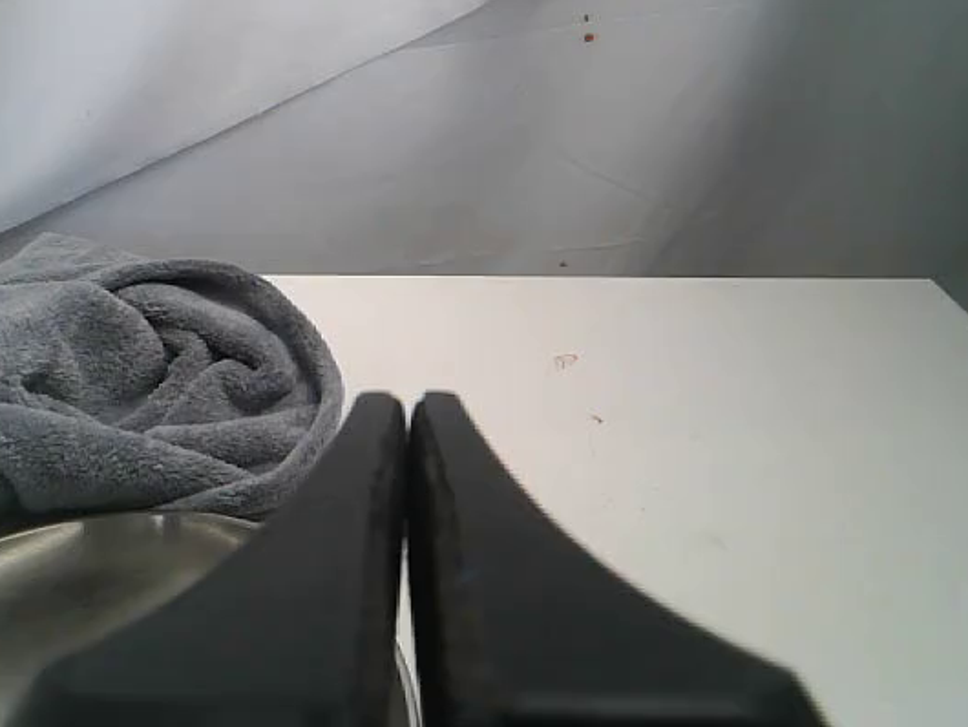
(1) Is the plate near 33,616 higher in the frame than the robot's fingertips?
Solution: no
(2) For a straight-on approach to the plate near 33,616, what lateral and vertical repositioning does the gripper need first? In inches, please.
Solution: 6.0 inches left, then 8.2 inches down
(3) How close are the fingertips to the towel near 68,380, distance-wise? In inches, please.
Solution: 16.0 inches
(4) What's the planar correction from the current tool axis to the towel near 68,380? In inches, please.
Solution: 6.8 inches left, then 6.3 inches down
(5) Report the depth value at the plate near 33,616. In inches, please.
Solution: 15.3 inches
